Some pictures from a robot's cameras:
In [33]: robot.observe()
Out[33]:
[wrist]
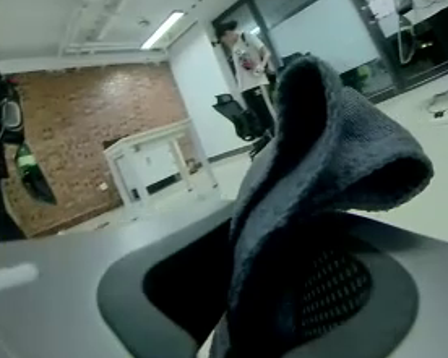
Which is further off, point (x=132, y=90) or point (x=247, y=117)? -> Point (x=132, y=90).
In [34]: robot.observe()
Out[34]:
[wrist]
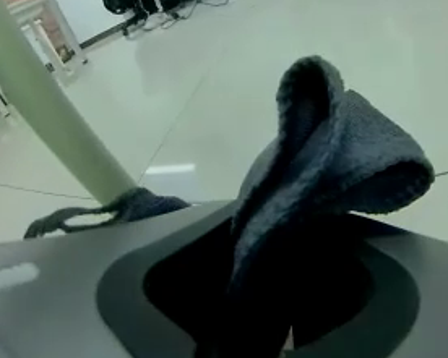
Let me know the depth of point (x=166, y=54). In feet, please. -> About 3ft.
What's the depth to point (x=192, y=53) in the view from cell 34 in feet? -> About 3ft.
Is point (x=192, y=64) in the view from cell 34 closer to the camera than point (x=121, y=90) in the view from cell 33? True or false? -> True.
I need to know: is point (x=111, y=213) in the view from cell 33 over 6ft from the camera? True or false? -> True.
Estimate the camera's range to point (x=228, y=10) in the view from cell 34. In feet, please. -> About 4ft.
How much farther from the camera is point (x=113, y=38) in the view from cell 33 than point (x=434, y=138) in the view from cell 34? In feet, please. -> 12ft.
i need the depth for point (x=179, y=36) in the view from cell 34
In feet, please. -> About 4ft.
